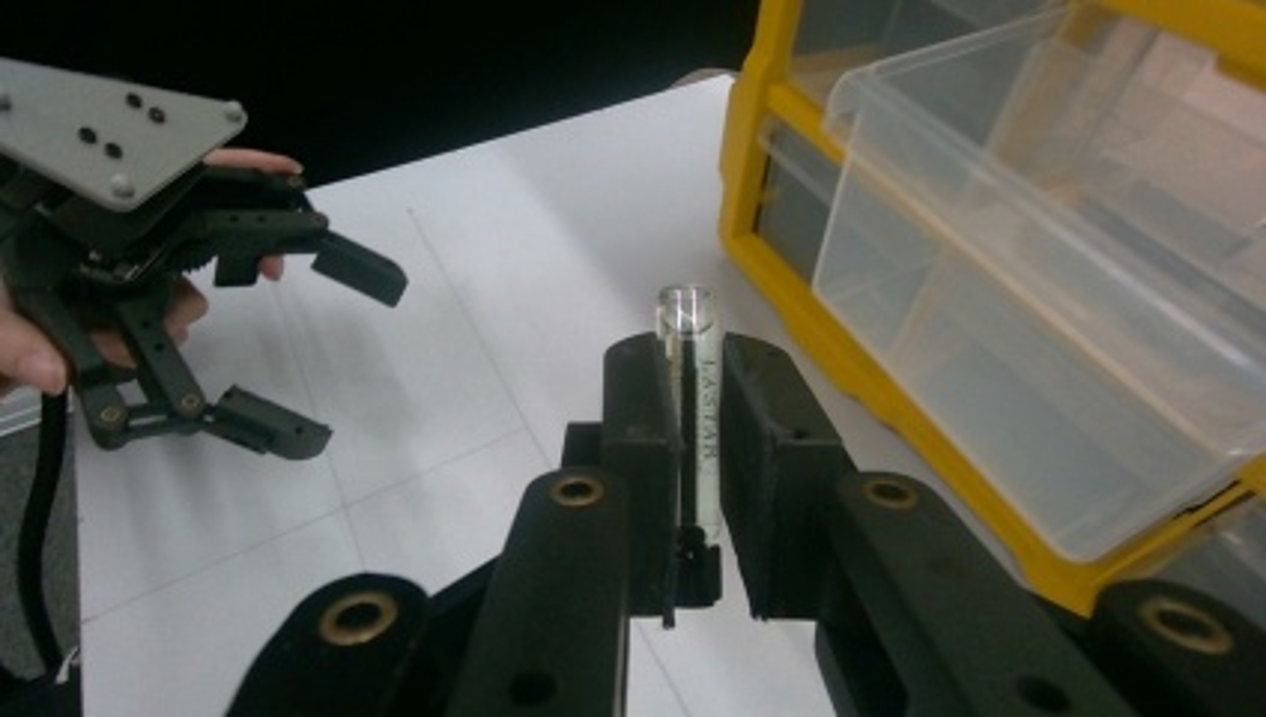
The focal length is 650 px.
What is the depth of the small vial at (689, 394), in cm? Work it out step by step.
Actual size ≈ 3.3 cm
Opposite edges: (689, 285), (689, 527)
Size in pixels = 527 - 285 = 242 px
Distance from the camera = focal length · actual size / size in pixels = 650 · 3.3 / 242 = 8.9 cm
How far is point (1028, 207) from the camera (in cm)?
13.3
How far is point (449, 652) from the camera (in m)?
0.062
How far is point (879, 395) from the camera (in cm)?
31.7
